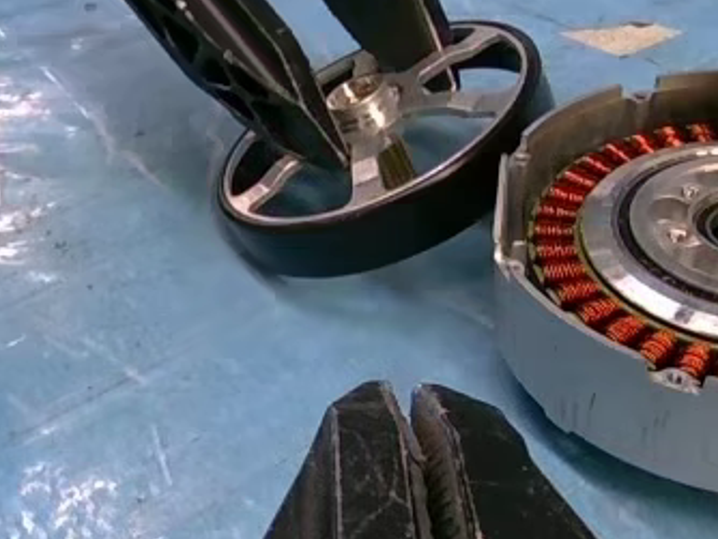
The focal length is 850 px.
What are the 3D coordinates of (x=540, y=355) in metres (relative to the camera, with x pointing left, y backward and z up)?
(-0.031, -0.146, -0.015)

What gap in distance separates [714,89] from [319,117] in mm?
84

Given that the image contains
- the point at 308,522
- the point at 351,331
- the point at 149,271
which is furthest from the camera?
the point at 149,271

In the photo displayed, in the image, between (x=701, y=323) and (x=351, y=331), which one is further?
(x=351, y=331)

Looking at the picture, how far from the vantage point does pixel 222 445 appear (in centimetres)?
16.9

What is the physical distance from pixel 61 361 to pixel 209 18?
0.09 meters

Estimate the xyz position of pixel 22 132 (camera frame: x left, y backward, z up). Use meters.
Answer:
(0.113, -0.283, 0.046)

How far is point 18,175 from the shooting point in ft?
0.85

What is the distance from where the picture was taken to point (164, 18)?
0.19m

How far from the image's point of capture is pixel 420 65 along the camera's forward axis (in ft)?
0.71

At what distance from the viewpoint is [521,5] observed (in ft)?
1.03

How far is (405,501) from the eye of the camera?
0.07 metres

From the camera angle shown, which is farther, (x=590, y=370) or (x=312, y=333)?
(x=312, y=333)

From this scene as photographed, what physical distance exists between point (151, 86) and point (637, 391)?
213 mm

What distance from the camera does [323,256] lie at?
0.616ft

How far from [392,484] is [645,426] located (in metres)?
0.07

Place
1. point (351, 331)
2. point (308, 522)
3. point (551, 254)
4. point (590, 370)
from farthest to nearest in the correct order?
1. point (351, 331)
2. point (551, 254)
3. point (590, 370)
4. point (308, 522)

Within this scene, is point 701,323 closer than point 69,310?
Yes

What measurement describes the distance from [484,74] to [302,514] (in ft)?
0.58

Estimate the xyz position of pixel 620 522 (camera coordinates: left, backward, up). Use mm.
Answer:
(-45, -146, -44)

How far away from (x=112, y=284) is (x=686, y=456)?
0.14 metres

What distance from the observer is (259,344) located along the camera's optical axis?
190 mm

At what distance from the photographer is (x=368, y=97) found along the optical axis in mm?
204
